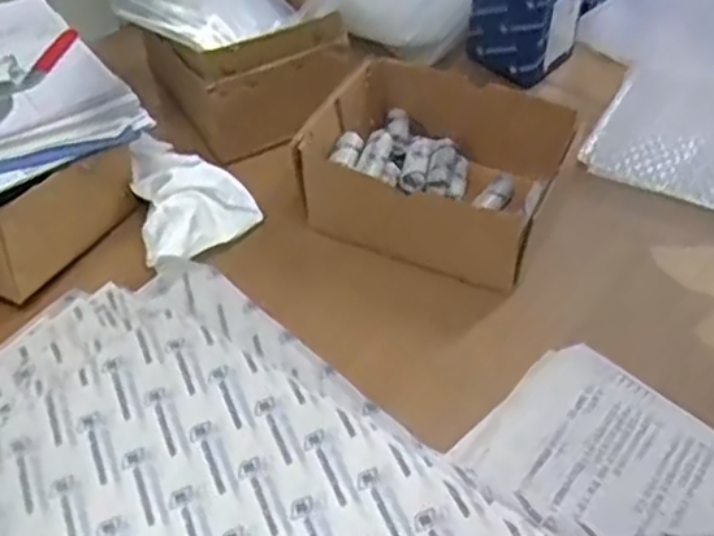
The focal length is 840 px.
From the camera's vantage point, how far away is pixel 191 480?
1.791ft

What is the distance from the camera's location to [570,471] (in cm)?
57.2

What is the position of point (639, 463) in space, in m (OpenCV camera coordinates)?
(0.195, 0.135, 0.568)

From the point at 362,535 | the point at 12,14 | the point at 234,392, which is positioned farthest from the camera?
the point at 12,14

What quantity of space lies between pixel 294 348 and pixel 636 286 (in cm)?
30.0

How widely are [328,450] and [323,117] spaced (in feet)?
1.031

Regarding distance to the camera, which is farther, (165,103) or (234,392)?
(165,103)

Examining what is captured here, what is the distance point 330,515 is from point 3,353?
0.288 metres

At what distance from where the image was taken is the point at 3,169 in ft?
2.083

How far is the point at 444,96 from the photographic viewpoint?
0.773m

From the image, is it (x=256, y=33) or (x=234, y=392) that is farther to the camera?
(x=256, y=33)

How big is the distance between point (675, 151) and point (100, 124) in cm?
51.6

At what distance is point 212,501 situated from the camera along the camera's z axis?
535mm

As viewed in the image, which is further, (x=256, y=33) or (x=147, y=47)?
(x=147, y=47)

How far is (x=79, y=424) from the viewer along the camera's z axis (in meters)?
0.579

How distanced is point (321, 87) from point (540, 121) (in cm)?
21.0

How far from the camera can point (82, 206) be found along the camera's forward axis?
68.8 centimetres

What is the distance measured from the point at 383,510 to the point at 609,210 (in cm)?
35.8

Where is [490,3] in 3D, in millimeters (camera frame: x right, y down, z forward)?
(141, -279, 878)

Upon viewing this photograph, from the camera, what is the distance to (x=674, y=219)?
0.722 metres

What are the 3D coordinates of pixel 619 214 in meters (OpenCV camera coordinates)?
(0.233, -0.048, 0.730)

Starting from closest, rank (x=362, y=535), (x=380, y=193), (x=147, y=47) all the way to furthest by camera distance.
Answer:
(x=362, y=535), (x=380, y=193), (x=147, y=47)

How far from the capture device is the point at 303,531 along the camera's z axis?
0.519 m
